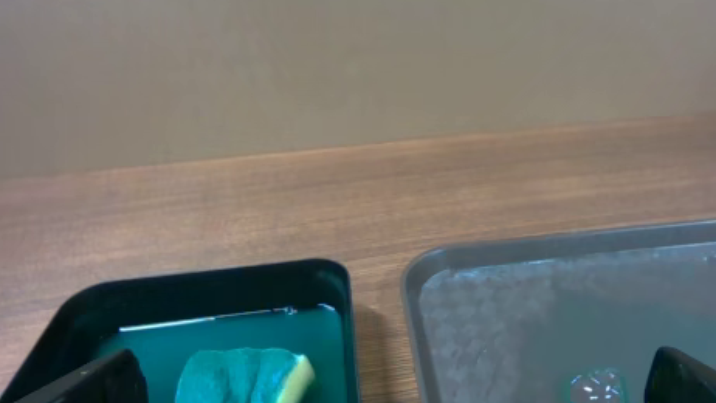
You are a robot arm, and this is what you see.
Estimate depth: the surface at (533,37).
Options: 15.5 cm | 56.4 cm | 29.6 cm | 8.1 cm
56.4 cm
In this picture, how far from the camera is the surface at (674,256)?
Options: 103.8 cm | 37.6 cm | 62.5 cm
37.6 cm
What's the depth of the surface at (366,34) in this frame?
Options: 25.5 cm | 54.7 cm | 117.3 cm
54.7 cm
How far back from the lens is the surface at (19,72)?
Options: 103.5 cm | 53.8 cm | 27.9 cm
53.8 cm
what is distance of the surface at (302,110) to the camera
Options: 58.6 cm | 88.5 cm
58.6 cm
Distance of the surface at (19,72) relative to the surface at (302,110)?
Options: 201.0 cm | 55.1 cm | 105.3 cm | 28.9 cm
28.9 cm
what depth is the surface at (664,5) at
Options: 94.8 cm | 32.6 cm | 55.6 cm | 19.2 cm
55.6 cm
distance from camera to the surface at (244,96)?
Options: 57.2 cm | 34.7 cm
57.2 cm
